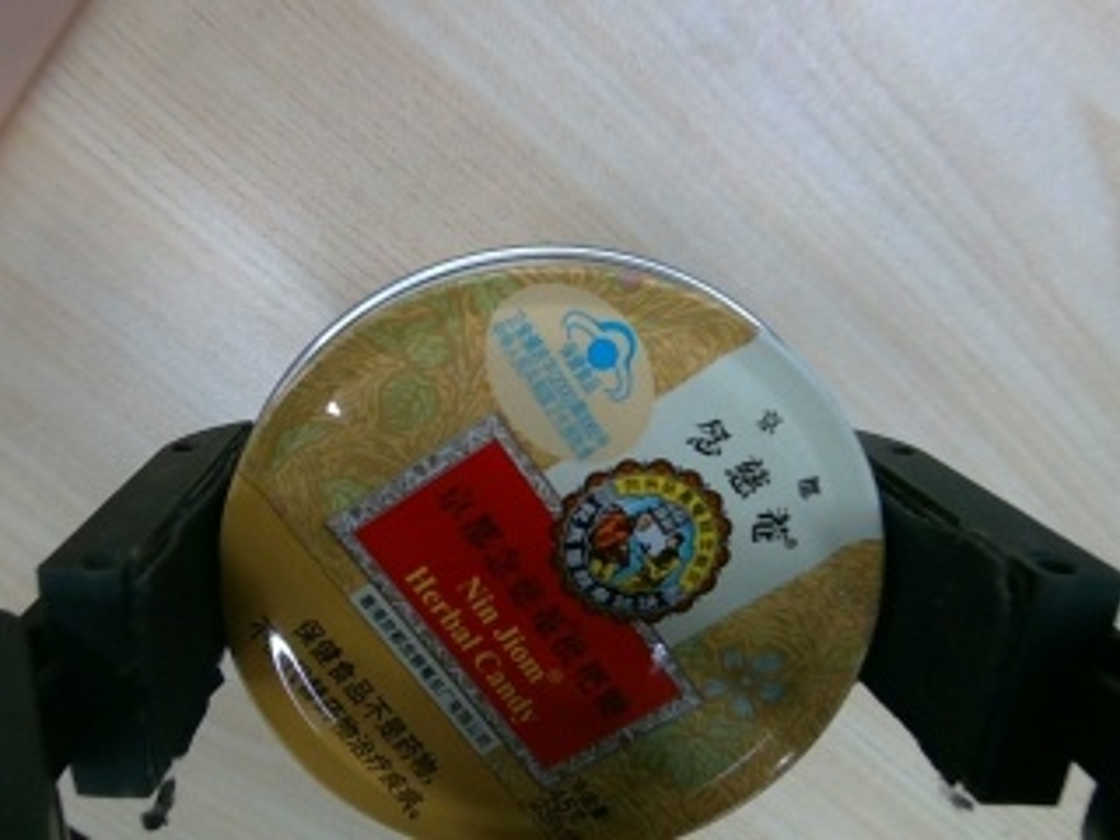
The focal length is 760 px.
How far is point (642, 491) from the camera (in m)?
0.066
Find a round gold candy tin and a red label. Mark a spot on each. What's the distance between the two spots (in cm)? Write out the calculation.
Round gold candy tin: at (551, 537), depth ≈ 6.7 cm
Red label: at (561, 670), depth ≈ 7.0 cm
Difference across the image ≈ 1.3 cm
Depth difference = 7.0 - 6.7 = 0.3 cm
Distance = sqrt(difference across the image^2 + depth difference^2) = sqrt(1.3^2 + 0.3^2) = 1.3 cm
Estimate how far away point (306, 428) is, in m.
0.067
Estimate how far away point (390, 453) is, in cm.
6.6
